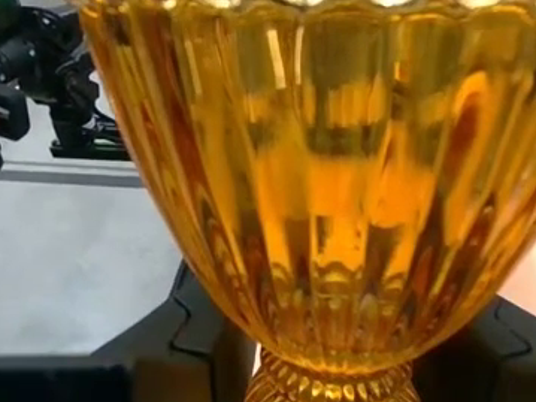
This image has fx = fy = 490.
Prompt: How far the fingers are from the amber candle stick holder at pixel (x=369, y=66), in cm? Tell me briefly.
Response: 6.6 centimetres in a straight line.

